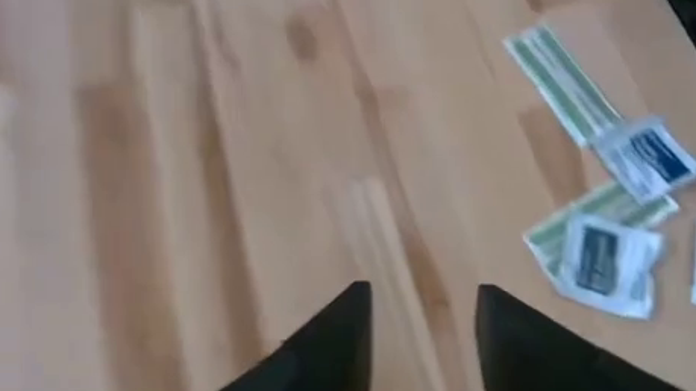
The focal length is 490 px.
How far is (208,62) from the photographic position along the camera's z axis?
33.7 centimetres

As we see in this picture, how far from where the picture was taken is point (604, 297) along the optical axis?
25.7 centimetres

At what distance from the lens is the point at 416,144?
0.996 ft

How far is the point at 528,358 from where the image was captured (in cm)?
7.3

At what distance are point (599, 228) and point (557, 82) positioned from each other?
10.0 centimetres

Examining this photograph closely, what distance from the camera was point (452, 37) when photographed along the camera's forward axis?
33.0cm

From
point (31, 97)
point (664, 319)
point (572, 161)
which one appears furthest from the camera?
point (31, 97)

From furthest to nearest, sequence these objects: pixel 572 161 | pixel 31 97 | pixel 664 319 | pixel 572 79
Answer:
pixel 31 97, pixel 572 79, pixel 572 161, pixel 664 319

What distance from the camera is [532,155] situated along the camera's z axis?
0.29 meters

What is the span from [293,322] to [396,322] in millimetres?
57

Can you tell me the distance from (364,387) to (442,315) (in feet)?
0.60

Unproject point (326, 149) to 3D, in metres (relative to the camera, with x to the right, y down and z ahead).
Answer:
(-0.012, -0.028, 0.307)

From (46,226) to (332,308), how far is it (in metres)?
0.28

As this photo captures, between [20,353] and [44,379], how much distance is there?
2.1cm

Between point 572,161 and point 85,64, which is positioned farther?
point 85,64

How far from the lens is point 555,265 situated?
0.876ft

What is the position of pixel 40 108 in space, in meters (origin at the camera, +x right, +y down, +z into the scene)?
(-0.196, -0.055, 0.333)

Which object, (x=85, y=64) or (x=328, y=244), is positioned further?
(x=85, y=64)

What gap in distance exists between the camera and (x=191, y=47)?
343mm

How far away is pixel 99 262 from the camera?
0.29 meters

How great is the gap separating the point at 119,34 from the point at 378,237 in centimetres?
22.7

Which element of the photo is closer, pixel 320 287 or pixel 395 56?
pixel 320 287

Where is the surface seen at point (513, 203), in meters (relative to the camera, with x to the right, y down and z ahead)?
(0.098, 0.005, 0.284)
